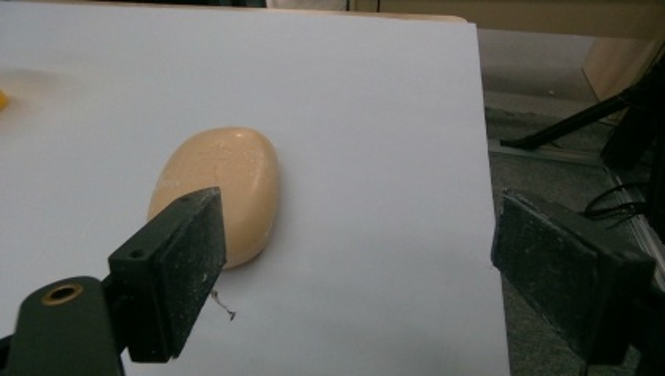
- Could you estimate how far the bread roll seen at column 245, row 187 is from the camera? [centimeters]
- 14.6 centimeters
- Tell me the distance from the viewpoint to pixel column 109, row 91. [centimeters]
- 27.9 centimeters
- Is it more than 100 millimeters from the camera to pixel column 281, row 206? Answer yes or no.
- Yes
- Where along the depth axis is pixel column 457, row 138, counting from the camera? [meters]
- 0.206 meters
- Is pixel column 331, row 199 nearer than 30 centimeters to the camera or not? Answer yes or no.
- Yes
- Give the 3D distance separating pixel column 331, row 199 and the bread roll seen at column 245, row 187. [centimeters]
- 4.6 centimeters
